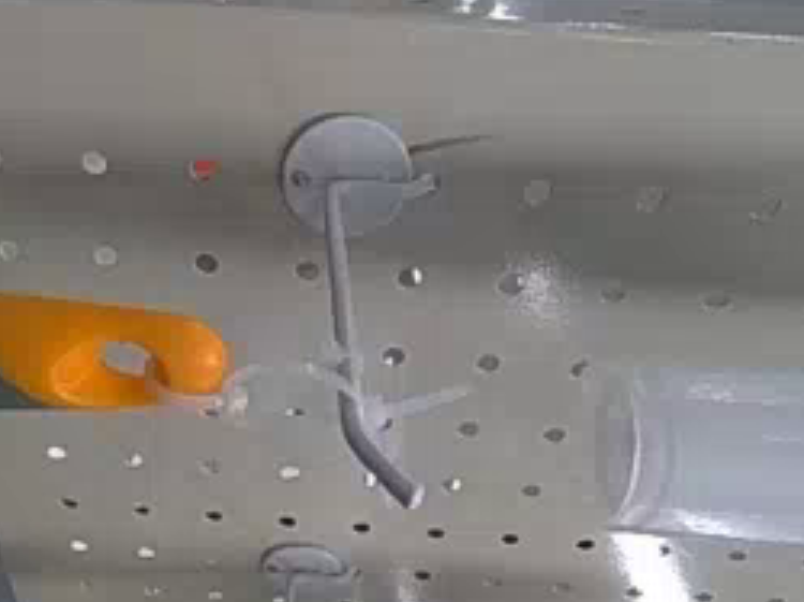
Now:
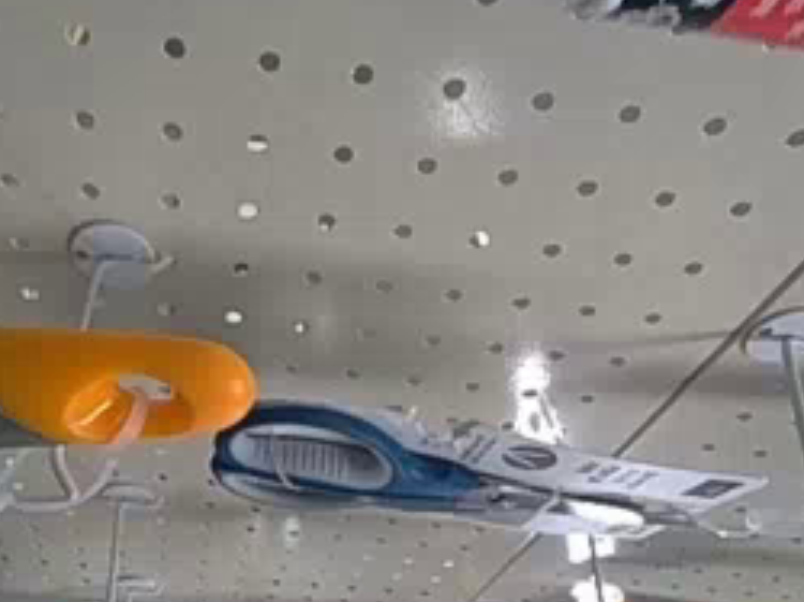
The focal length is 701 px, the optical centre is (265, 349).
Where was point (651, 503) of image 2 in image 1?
out of view
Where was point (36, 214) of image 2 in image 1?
[234, 538]
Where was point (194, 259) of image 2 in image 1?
[378, 568]
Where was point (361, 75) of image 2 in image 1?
[552, 434]
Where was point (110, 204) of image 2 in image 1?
[305, 530]
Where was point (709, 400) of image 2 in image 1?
out of view
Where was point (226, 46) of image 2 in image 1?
[428, 419]
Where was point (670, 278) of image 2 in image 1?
out of view
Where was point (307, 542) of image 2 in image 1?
out of view
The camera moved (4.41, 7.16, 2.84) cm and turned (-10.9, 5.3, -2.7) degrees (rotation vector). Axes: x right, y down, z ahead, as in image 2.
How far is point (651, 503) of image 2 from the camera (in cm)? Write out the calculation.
Match in image 1: out of view, so can't triangulate
Depth ≈ 24.1 cm
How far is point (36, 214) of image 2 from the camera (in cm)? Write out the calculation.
Match in image 1: (234, 538)
Lens distortion: small
With the camera's turn undone = (234, 538) rotated by (10.9, -5.3, 2.7) degrees = (165, 398)
Disparity in y = 398 − 214 = 184 px
Pixels from centre = 398 − 349 = 49 px
Depth = (focal length × move down − pixels from centre × move ahead) ÷ disparity = (701 × 7.16 − 49 × 2.84) ÷ 184 = (5019.16 − 139.16) ÷ 184 = 4880 ÷ 184 = 26.5 cm
